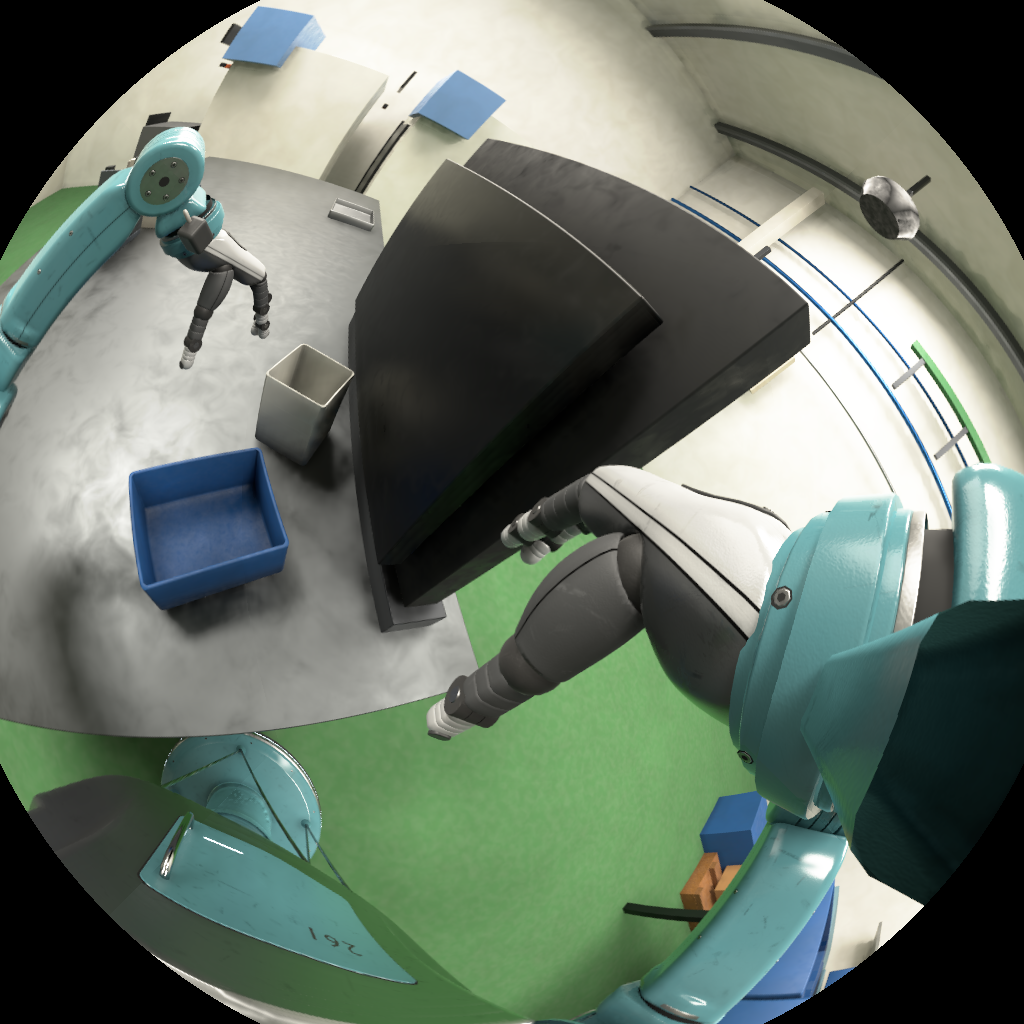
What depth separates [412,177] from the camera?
1685 mm

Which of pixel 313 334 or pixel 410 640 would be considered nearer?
pixel 410 640

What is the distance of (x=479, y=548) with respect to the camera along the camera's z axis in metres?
0.30

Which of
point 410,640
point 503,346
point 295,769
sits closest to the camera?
point 503,346

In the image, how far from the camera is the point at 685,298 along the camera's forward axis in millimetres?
168

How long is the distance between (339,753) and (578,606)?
127.6cm

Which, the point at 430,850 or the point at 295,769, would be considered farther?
the point at 430,850

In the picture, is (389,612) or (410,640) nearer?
(389,612)

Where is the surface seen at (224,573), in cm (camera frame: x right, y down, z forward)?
(-30.2, 6.5, 26.9)

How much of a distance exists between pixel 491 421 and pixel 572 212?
22.9 centimetres

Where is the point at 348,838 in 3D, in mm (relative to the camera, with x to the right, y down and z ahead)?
(-552, 1102, 688)

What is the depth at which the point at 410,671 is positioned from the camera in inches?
16.27

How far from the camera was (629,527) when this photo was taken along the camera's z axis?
9.0 centimetres

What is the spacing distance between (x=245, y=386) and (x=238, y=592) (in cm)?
35.4

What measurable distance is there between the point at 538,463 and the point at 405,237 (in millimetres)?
477

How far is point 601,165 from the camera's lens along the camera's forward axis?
9.790ft

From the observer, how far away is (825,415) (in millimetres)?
2574

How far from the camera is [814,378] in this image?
2627 mm

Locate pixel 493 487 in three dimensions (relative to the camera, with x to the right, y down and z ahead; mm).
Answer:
(-16, -21, 290)

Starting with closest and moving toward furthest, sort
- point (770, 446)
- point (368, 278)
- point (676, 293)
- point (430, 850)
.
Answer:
point (676, 293) → point (368, 278) → point (430, 850) → point (770, 446)

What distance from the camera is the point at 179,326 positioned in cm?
36.2

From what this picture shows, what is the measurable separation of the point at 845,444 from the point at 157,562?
4632 mm

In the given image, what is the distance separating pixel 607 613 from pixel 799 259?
548.4cm
